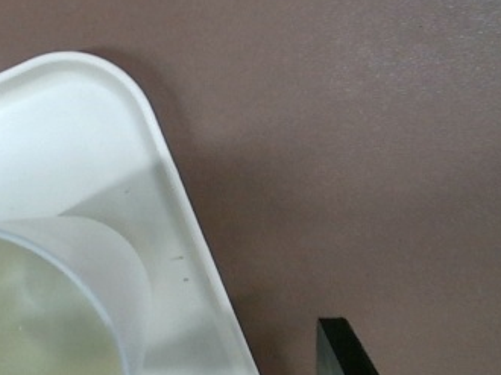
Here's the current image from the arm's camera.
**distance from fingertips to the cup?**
around 0.062m

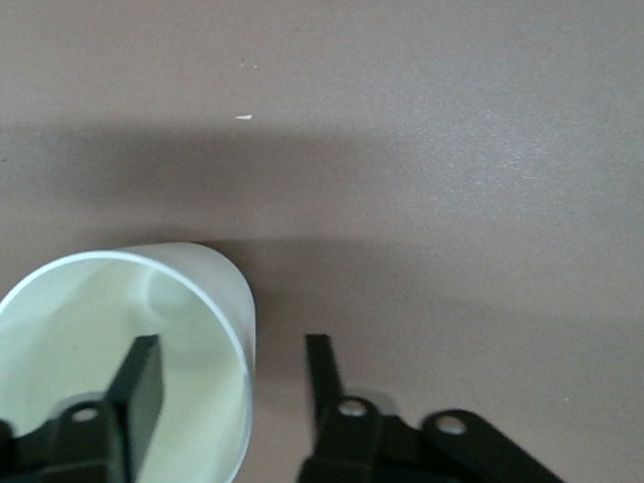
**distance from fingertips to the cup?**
around 0.058m

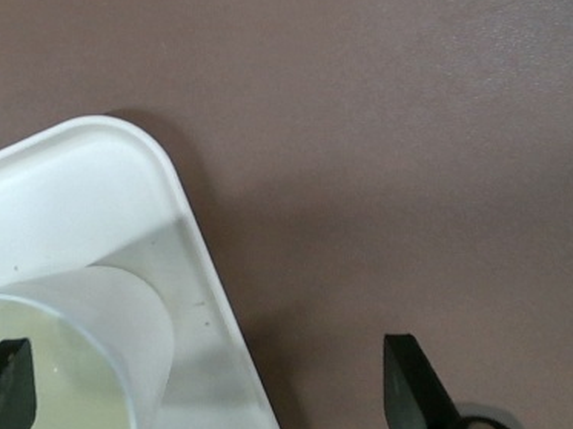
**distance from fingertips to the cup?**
around 0.032m

